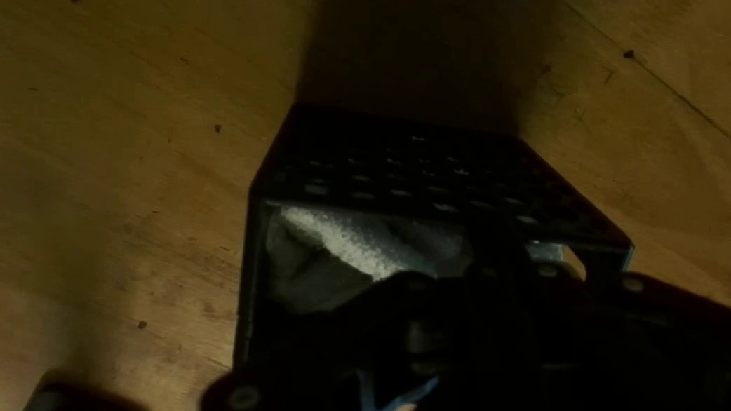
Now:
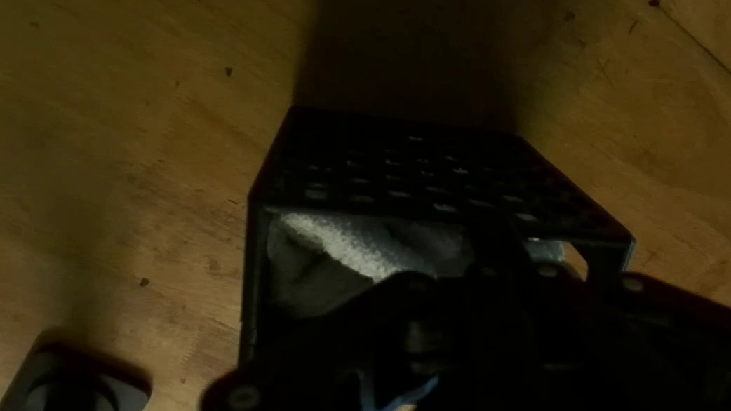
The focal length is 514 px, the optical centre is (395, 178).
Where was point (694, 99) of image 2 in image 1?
[671, 144]
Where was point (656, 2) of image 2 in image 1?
[631, 54]
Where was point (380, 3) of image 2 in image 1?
[361, 61]
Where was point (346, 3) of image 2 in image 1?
[328, 62]
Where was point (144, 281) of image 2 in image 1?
[142, 323]
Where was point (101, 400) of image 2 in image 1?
out of view
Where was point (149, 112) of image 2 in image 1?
[142, 167]
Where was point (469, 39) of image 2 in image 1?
[449, 93]
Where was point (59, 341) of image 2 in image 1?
[62, 380]
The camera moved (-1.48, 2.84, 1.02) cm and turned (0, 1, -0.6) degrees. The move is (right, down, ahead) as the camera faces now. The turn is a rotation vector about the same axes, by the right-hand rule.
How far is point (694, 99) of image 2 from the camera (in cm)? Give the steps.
In image 1: (671, 144)
Lens distortion: small
Corrected for the turn = (671, 144) rotated by (0, -1, 0.6) degrees = (660, 147)
Disparity in y = 147 - 99 = 48 px
Pixels from centre = 147 - 178 = -31 px
Depth = (focal length * move down - pixels from centre * move ahead) / disparity = (514 * 2.84 - (-31) * 1.02) / 48 = (1459.76 - (-31.62)) / 48 = 1491.38 / 48 = 31.1 cm
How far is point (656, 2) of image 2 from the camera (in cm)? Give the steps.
In image 1: (631, 54)
Lens distortion: small
Corrected for the turn = (631, 54) rotated by (0, -1, 0.6) degrees = (621, 57)
Disparity in y = 57 - 2 = 55 px
Pixels from centre = 57 - 178 = -121 px
Depth = (focal length * move down - pixels from centre * move ahead) / disparity = (514 * 2.84 - (-121) * 1.02) / 55 = (1459.76 - (-123.42)) / 55 = 1583.18 / 55 = 28.8 cm
